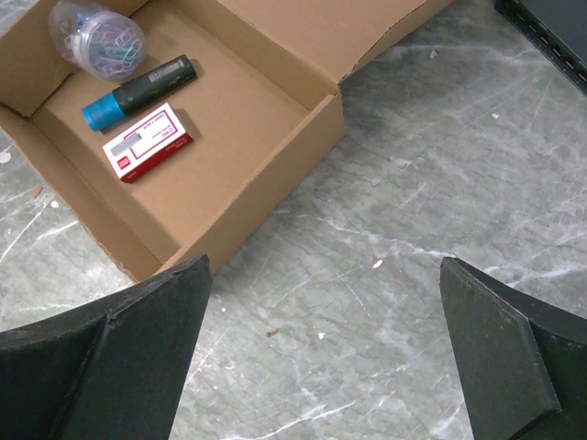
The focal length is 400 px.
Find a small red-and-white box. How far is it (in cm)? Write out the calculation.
Position in the image: (153, 139)
Opposite edges: (112, 167), (179, 121)
Size in pixels = √((179 − 112)² + (167 − 121)²) = 81 px
True size ≈ 6.8 cm
Depth = focal length × true size / size in pixels = 400 × 6.8 / 81 = 33.6 cm
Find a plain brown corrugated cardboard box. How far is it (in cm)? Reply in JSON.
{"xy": [274, 50], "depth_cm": 30.7}
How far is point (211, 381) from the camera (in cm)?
29.6
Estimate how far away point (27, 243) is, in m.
0.346
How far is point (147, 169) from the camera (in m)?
0.342
